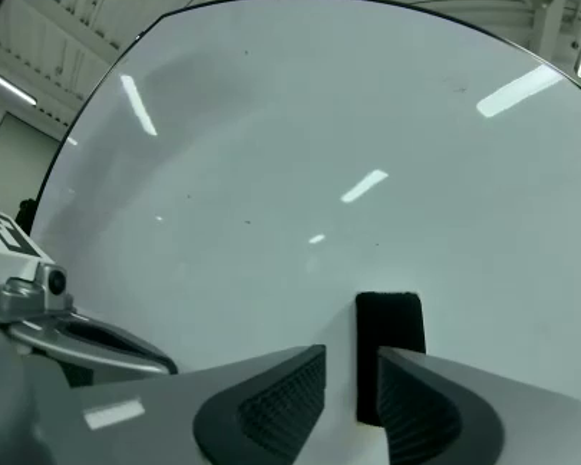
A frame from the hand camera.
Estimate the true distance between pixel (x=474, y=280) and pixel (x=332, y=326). about 144 millimetres
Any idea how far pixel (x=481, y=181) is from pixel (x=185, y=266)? about 326 millimetres
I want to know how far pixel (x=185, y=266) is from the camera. about 219 millimetres
